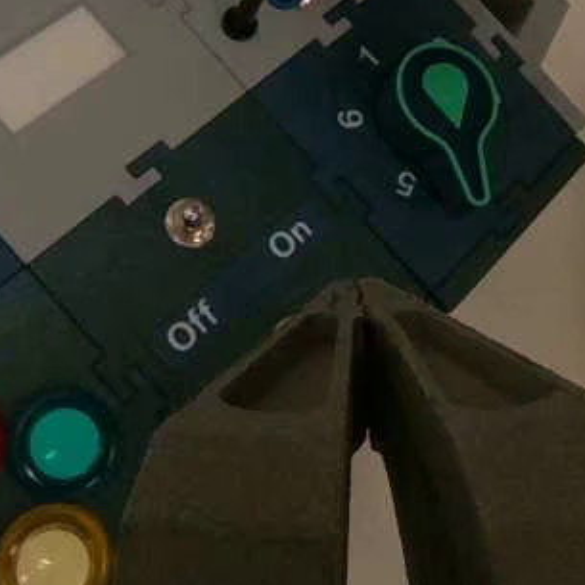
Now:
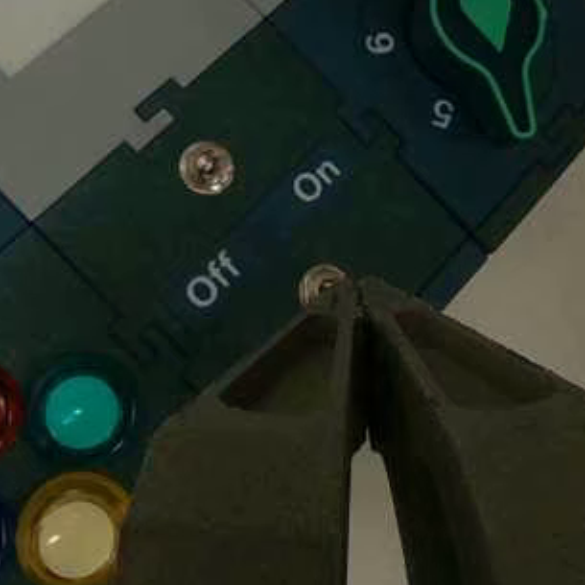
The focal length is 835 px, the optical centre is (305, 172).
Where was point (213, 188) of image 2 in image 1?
[196, 242]
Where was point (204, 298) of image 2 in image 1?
[183, 342]
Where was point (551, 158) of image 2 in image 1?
[504, 227]
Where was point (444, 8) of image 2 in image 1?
[408, 88]
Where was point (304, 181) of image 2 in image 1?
[278, 239]
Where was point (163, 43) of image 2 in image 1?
[156, 109]
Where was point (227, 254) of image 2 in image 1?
[206, 302]
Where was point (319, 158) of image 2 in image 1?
[293, 218]
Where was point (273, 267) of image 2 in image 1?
[248, 316]
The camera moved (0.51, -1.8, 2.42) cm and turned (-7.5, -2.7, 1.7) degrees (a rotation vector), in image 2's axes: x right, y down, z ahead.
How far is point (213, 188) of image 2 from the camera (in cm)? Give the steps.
Same point in image 1: (196, 242)
Lens distortion: small
Without the rotation = (196, 242) rotated by (7.5, 2.7, -1.7) degrees = (237, 135)
Disparity in y = 135 − 188 = -53 px
Pixels from centre = 135 − 172 = -37 px
Depth = (focal length × move down − pixels from centre × move ahead) ÷ disparity = (835 × (-1.8) − (-37) × 2.42) ÷ (-53) = (-1503 − (-89.54)) ÷ (-53) = -1413.46 ÷ (-53) = 26.7 cm
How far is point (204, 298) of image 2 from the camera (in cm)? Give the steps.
Same point in image 1: (183, 342)
Lens distortion: small
Without the rotation = (183, 342) rotated by (7.5, 2.7, -1.7) degrees = (228, 233)
Disparity in y = 233 − 298 = -65 px
Pixels from centre = 233 − 172 = 61 px
Depth = (focal length × move down − pixels from centre × move ahead) ÷ disparity = (835 × (-1.8) − 61 × 2.42) ÷ (-65) = (-1503 − 147.62) ÷ (-65) = -1650.62 ÷ (-65) = 25.4 cm
